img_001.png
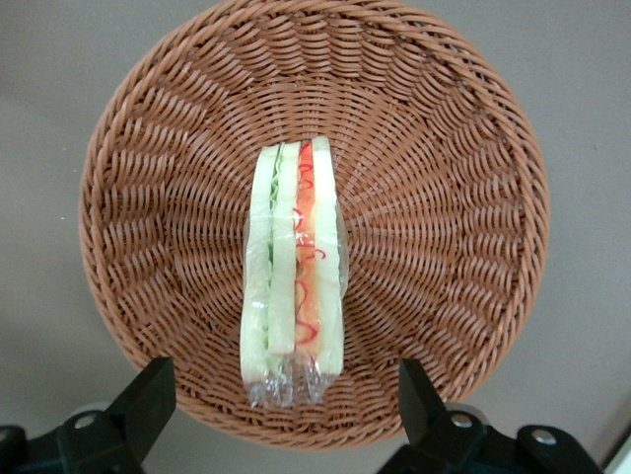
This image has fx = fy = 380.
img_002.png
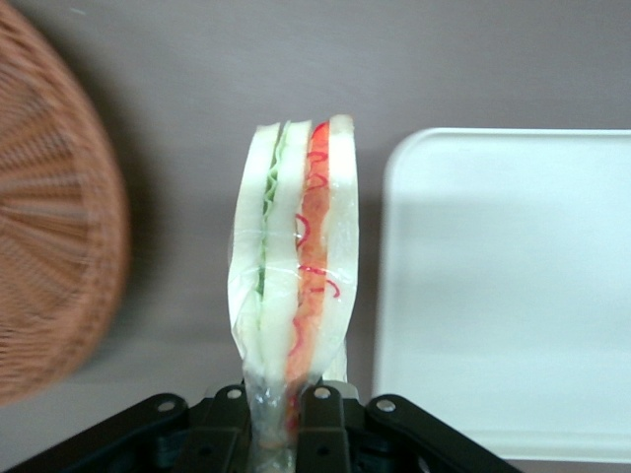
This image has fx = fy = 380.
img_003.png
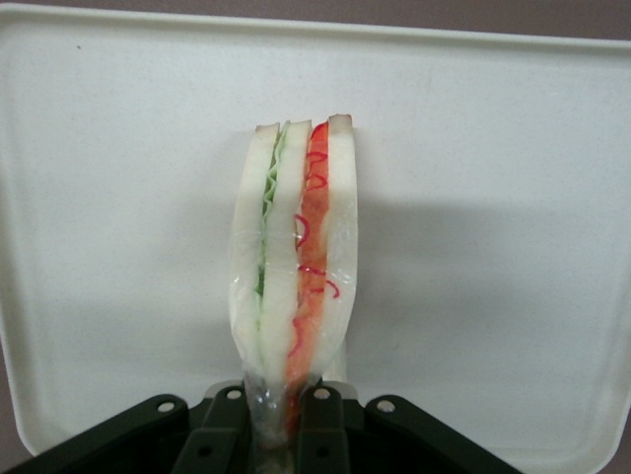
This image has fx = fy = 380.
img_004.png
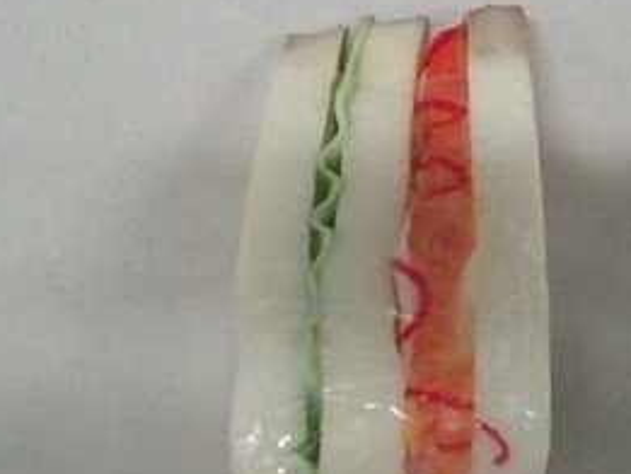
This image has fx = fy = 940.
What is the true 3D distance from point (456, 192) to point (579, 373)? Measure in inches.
2.5 in
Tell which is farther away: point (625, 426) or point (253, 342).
point (625, 426)
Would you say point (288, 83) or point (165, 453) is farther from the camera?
point (165, 453)
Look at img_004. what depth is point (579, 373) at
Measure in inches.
7.8 in
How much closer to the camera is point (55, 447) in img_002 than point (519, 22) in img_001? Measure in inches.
6.7 in
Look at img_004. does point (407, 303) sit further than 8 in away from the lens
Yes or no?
no
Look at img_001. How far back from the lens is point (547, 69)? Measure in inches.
10.6 in
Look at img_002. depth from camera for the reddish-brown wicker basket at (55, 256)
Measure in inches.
11.0 in
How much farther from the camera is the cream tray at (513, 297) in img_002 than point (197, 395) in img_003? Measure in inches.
1.9 in
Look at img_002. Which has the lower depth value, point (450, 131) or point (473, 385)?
point (450, 131)
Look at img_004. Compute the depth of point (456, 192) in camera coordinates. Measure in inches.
6.2 in
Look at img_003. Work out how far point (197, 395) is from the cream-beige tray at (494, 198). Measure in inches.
8.5 in
